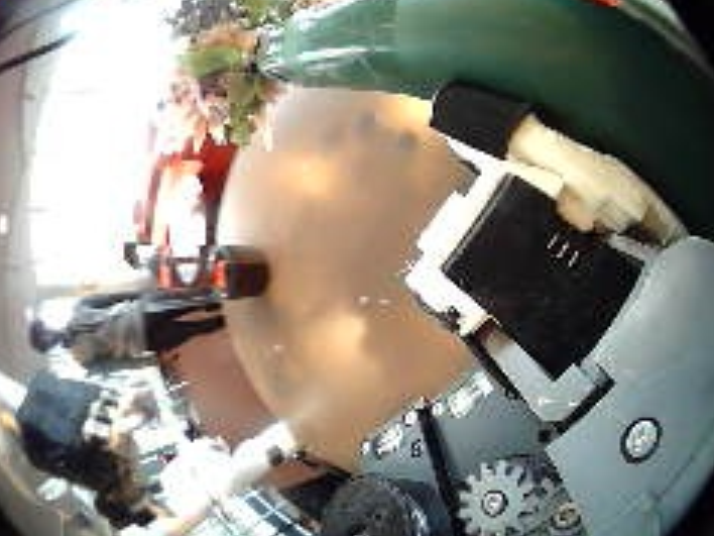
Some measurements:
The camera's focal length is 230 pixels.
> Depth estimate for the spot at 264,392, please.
20.7 in
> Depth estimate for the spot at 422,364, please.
11.9 in
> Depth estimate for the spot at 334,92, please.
13.7 in
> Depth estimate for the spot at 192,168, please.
59.7 in
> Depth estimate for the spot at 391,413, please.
13.1 in
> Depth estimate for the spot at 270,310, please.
18.9 in
